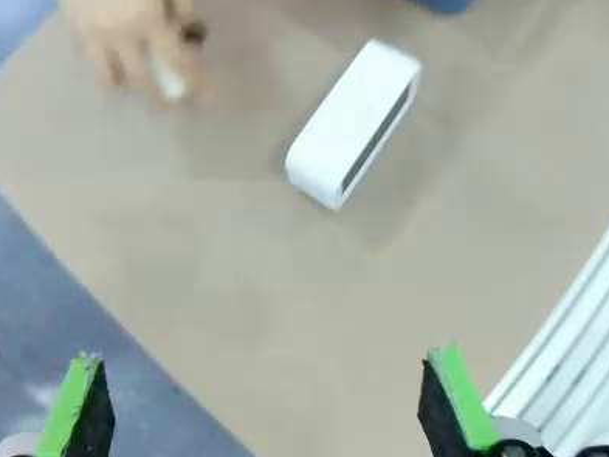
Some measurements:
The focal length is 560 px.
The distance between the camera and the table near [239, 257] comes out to 0.49 m.
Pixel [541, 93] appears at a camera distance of 0.50 m.
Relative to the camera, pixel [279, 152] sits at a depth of 0.50 m.
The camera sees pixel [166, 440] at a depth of 1.31 m.
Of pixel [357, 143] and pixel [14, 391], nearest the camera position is pixel [357, 143].
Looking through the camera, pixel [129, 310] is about 0.48 m away.
